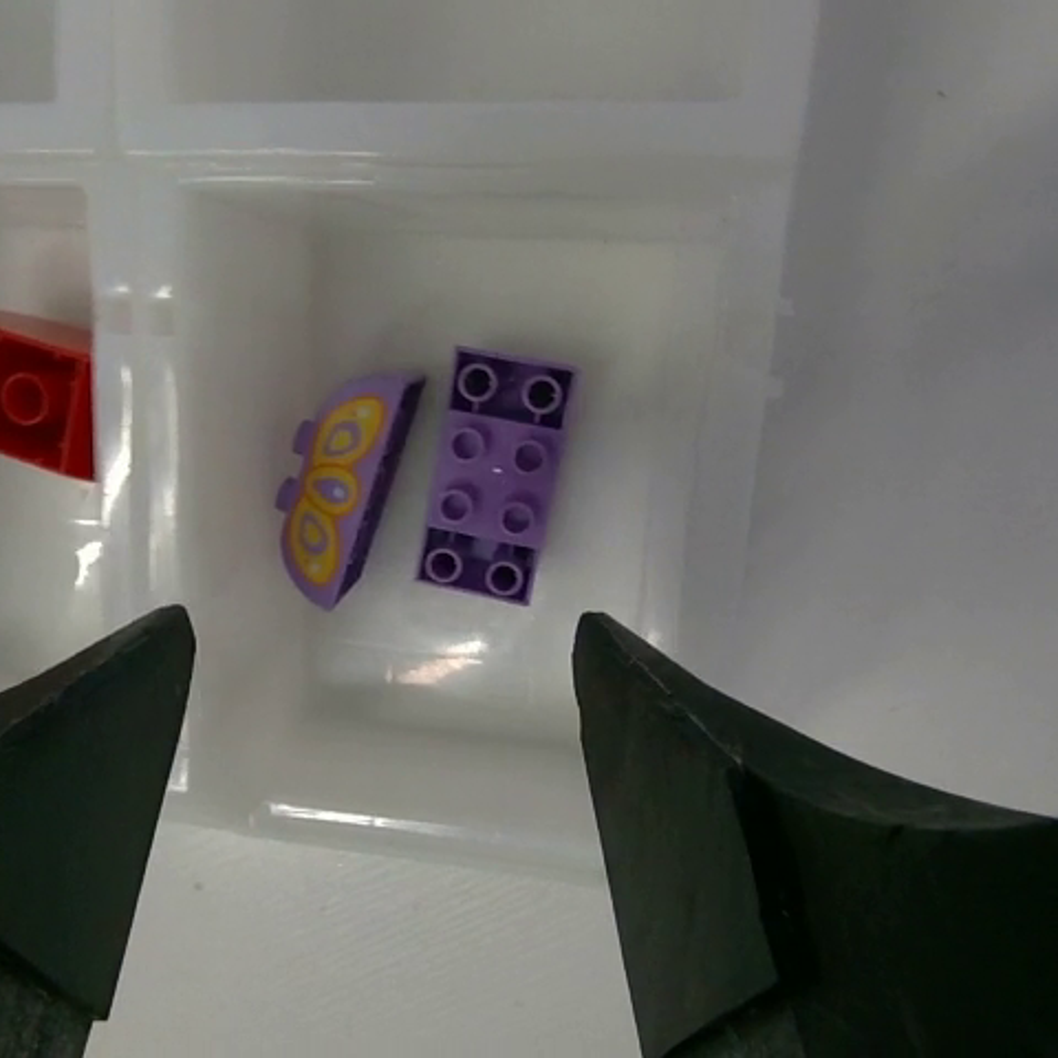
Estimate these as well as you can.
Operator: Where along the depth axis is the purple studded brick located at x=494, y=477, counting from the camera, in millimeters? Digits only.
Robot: 221
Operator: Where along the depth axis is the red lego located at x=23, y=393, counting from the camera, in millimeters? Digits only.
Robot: 220
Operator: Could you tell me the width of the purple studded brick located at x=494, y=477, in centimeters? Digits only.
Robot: 3.1
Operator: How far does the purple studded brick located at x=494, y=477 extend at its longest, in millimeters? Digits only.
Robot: 61
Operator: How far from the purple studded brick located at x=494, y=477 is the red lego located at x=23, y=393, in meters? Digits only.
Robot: 0.122
